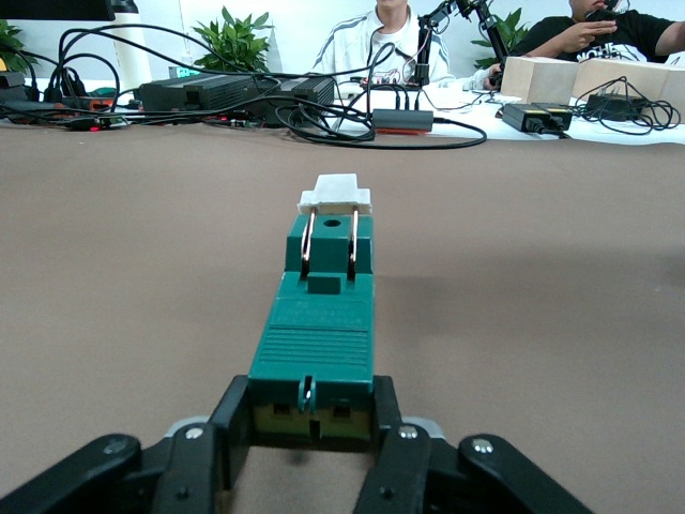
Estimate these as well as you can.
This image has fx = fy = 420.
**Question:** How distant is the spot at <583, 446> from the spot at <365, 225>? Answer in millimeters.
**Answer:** 128 millimeters

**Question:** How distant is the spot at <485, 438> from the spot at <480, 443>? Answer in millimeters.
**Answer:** 2 millimeters

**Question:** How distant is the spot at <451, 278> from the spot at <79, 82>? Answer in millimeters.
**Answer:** 788 millimeters

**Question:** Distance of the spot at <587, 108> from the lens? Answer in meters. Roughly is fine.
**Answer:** 0.80 meters

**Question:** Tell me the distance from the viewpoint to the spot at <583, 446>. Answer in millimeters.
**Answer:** 152 millimeters

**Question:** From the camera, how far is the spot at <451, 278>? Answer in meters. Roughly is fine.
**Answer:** 0.26 meters

